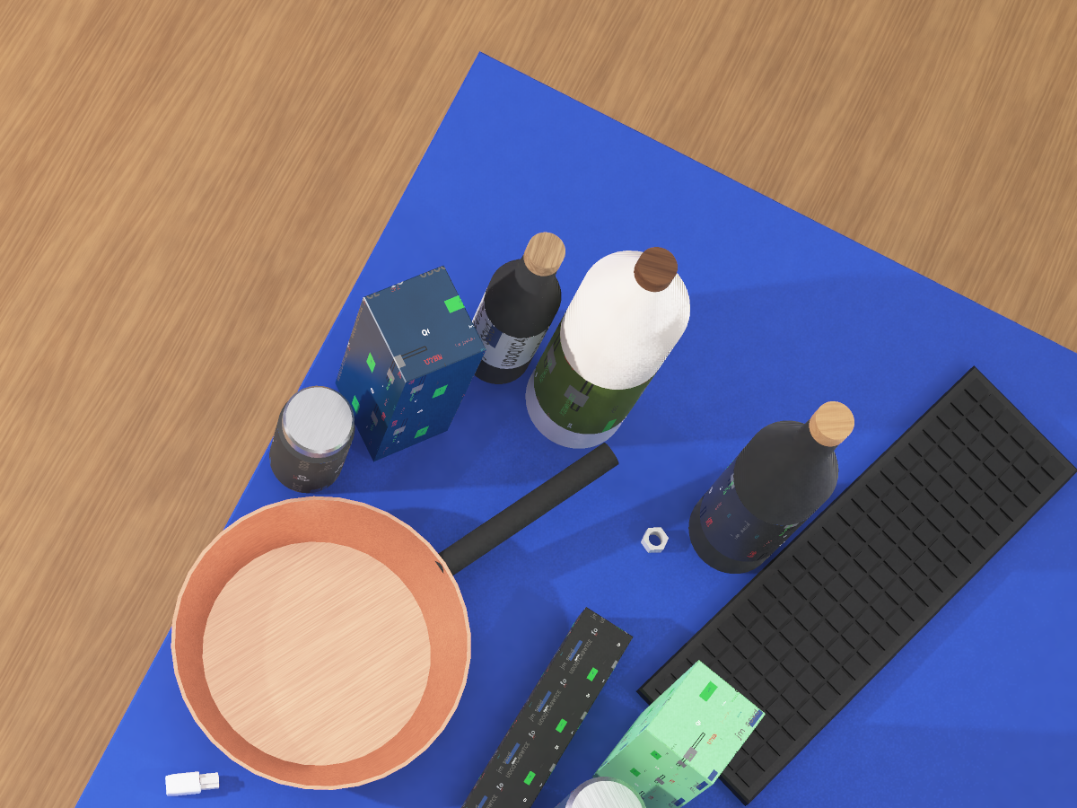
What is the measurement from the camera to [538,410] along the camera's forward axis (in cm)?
210.5

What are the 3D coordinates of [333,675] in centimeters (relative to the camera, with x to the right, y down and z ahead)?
(-16.7, 22.0, 202.6)

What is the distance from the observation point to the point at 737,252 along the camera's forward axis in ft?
7.283

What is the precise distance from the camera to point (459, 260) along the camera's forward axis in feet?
7.113

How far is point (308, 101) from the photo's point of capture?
295.8cm

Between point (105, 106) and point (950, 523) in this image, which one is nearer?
point (950, 523)

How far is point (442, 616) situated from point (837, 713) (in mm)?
343

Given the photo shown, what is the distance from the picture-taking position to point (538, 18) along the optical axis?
305.0 centimetres

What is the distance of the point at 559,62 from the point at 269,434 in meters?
0.600

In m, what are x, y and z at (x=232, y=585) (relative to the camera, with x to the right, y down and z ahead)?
(-0.249, 0.148, 2.034)

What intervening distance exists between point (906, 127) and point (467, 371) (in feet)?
4.218

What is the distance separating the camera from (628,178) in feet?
7.296

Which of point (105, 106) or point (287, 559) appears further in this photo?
point (105, 106)

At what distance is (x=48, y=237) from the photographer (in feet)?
9.329

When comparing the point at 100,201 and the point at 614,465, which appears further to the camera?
the point at 100,201

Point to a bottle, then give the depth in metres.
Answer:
(519, 309), 1.993 metres

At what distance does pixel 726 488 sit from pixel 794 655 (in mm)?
176

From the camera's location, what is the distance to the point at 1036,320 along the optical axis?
304.2cm
